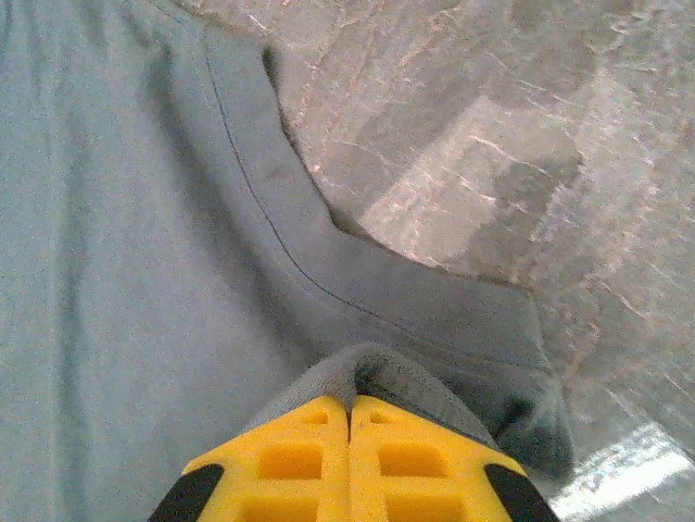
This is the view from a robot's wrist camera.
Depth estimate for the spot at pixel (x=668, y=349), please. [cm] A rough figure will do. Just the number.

13

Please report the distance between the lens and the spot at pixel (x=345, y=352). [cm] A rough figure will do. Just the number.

11

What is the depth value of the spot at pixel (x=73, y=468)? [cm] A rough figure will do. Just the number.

25

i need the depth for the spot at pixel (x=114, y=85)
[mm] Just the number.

203

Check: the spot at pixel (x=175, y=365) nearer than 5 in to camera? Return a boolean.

false

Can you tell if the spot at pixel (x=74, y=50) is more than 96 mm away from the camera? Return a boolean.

true

